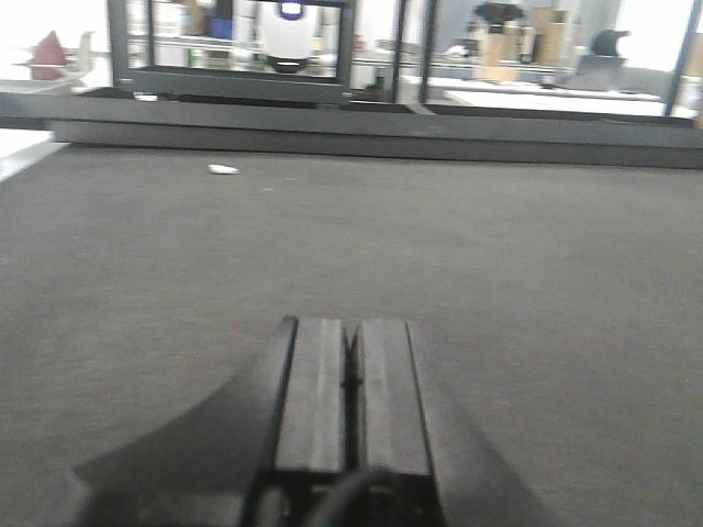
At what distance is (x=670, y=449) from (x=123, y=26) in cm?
165.3

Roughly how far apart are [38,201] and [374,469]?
0.701 m

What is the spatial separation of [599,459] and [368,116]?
758mm

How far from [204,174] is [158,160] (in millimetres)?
109

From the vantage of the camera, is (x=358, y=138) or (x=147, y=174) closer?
(x=147, y=174)

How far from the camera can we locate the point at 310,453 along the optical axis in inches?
2.96

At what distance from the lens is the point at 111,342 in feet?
1.271

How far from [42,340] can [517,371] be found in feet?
1.099

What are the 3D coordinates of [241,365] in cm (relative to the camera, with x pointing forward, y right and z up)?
(36.8, -6.7, -8.5)

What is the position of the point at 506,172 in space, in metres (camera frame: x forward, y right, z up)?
(0.936, 0.288, 0.115)

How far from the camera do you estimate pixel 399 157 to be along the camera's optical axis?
0.993 meters

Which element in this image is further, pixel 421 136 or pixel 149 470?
pixel 421 136

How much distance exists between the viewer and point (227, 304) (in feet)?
1.466

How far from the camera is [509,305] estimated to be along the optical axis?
0.480 meters

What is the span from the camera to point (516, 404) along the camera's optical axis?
0.350m

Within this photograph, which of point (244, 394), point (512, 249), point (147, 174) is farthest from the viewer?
point (147, 174)

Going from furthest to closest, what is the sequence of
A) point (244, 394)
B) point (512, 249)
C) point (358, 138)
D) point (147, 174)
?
point (358, 138) → point (147, 174) → point (512, 249) → point (244, 394)

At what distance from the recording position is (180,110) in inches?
36.82

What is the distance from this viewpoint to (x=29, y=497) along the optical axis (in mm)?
258

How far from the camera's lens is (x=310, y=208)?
695mm

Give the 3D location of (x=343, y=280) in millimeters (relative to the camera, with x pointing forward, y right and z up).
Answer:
(504, 4, -38)

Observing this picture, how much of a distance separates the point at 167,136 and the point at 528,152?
65.2 centimetres

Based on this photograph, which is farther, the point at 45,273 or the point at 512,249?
the point at 512,249
